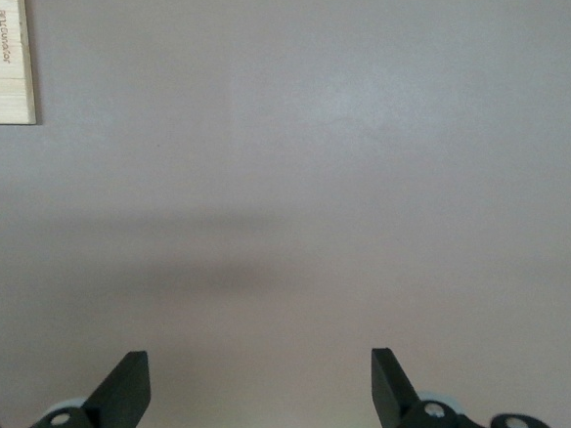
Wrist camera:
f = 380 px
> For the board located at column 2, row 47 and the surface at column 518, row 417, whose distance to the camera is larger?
The board located at column 2, row 47
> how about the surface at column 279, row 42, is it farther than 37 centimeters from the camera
Yep
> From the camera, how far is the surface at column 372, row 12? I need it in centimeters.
Approx. 53 centimeters
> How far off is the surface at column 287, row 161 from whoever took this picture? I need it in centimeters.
Approx. 57 centimeters
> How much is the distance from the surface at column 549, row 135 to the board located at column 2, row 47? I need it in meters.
Approx. 0.80 meters
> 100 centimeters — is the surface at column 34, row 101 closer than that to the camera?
Yep
